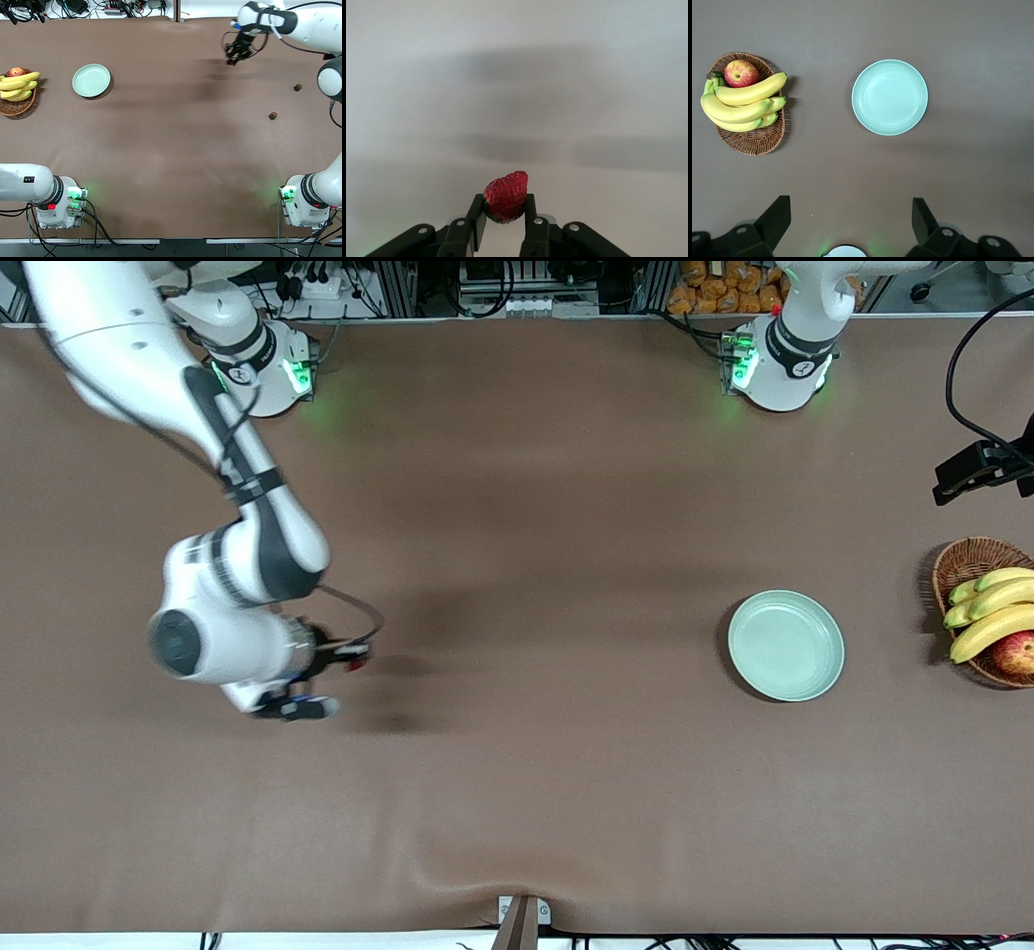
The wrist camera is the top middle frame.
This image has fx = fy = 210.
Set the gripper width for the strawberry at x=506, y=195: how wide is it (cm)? About 3.0cm
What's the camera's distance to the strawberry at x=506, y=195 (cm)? About 14.1cm
